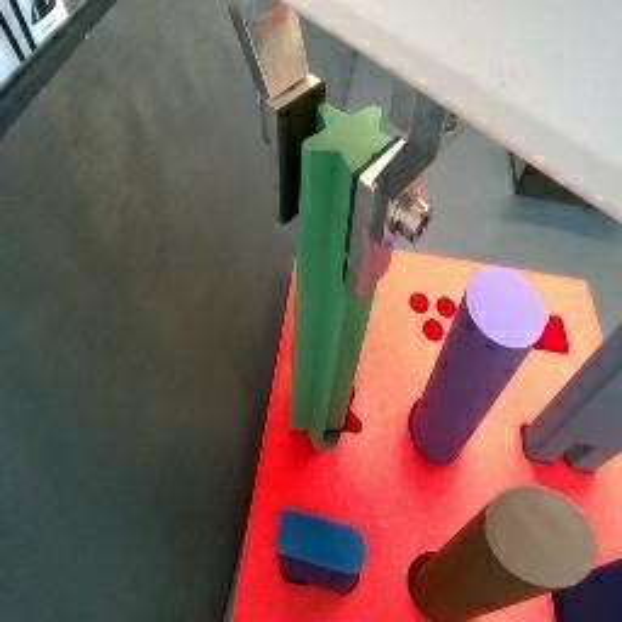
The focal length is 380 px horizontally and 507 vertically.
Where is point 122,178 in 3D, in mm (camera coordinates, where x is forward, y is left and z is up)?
(239, 114, 64)

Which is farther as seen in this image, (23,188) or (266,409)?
(266,409)

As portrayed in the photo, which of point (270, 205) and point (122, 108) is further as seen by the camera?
point (270, 205)

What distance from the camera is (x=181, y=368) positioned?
0.24 m

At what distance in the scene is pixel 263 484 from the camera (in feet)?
0.74

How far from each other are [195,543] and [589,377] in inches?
8.82

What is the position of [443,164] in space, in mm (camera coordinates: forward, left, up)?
(434, -160, 129)

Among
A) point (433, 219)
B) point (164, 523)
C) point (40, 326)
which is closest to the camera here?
point (40, 326)

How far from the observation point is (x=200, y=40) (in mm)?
313

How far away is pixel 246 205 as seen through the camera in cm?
31.6

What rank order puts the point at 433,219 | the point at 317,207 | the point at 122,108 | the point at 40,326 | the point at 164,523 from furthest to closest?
1. the point at 433,219
2. the point at 122,108
3. the point at 164,523
4. the point at 40,326
5. the point at 317,207

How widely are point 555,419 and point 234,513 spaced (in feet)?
0.65

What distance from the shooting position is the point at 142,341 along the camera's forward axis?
228mm

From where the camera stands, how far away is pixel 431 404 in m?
0.21

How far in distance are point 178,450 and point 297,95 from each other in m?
0.17

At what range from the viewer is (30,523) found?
17.2 cm

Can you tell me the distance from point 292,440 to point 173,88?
211 millimetres

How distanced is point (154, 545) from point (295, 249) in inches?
8.42

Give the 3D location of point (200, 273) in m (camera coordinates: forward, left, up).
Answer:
(0.268, 0.073, 0.021)

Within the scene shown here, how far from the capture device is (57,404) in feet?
0.62

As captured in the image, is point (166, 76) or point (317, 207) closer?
point (317, 207)

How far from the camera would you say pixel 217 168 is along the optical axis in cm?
29.9

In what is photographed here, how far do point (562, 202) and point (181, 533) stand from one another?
17.25 inches
